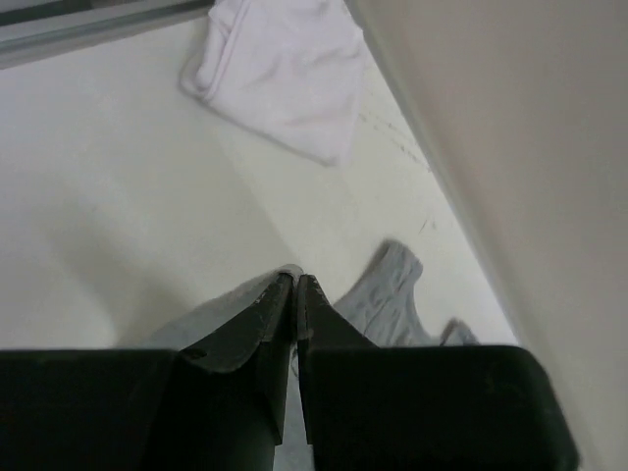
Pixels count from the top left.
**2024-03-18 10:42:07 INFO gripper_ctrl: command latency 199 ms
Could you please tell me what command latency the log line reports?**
The log line reports a command latency of 199 ms.

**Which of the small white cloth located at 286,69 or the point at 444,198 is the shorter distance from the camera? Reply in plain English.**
Of the point at 444,198 and the small white cloth located at 286,69, the one nearer the lens is the small white cloth located at 286,69.

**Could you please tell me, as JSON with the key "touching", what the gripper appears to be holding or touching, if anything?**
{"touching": "grey cloth"}

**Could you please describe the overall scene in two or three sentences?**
A dark gripper reaches in from the bottom of the view over a pale, flat surface. A crumpled grey cloth lies around the fingertips, and a folded whitish cloth rests near the top. A plain greyish area borders the surface on the right, and the picture is dim and somewhat blurry.

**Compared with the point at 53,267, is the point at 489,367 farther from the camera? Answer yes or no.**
no

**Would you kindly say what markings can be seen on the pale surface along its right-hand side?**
There are a few small, faint dark marks on the pale surface there.

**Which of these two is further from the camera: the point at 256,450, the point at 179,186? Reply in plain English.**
For the point at 256,450 versus the point at 179,186, the deeper object is the point at 179,186.

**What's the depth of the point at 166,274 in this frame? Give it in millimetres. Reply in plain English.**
The z-distance from the camera to the point at 166,274 is 283 mm.

